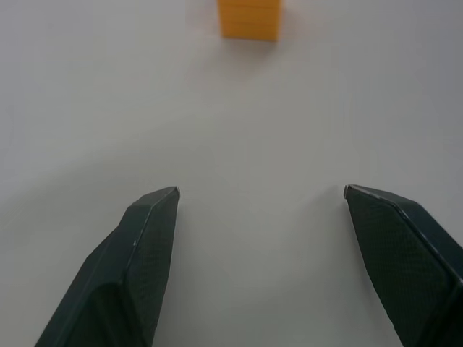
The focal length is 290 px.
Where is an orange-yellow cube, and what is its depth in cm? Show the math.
Pixel: (249, 19)
Endpoints: (219, 21), (280, 21)
Span in the image = 280 - 219 = 61 px
Physical span ≈ 3.1 cm
Depth = focal length × physical span / span in the image = 290 × 3.1 / 61 = 14.7 cm
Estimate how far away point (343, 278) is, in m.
0.091
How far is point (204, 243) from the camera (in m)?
0.101
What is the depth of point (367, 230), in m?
0.083
